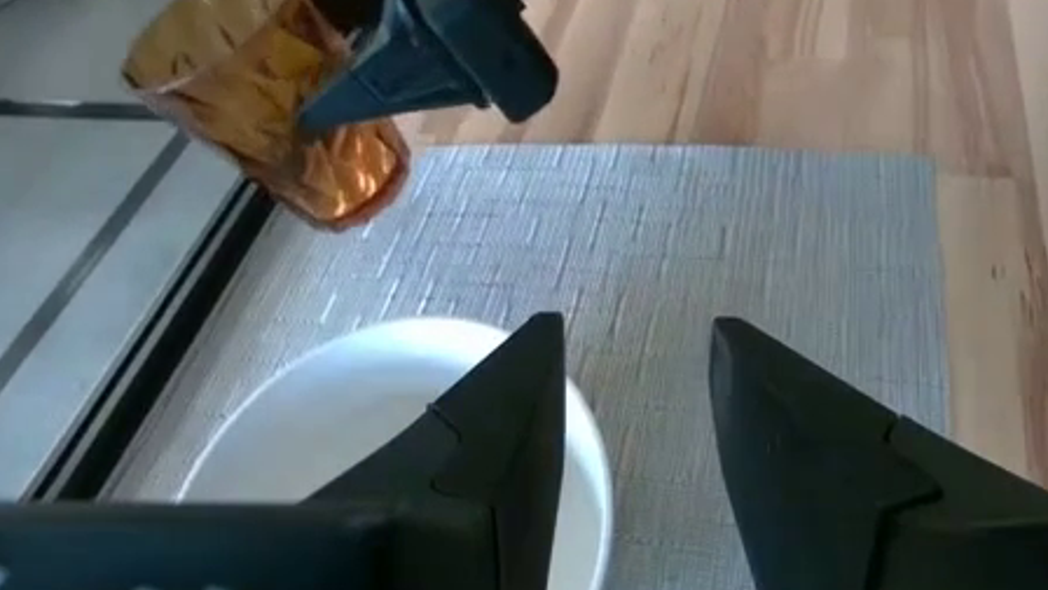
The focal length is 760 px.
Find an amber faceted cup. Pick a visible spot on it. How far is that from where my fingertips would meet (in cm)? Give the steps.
Where the fingertips would meet: pixel (650, 357), depth: about 11.0 cm
Amber faceted cup: pixel (239, 50), depth: about 29.8 cm
Forward = object depth - fingertip depth = 29.8 - 11.0 = 18.8 cm
Right of the fingertips: about -14.5 cm
Down from the fingertips: about -8.8 cm
Straight-line distance = sqrt(forward^2 + right^2 + down^2) = sqrt(18.8^2 + (-14.5)^2 + (-8.8)^2) = 25.3 cm
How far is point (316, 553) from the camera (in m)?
0.03
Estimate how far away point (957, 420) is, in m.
0.30
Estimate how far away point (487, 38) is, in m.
0.28
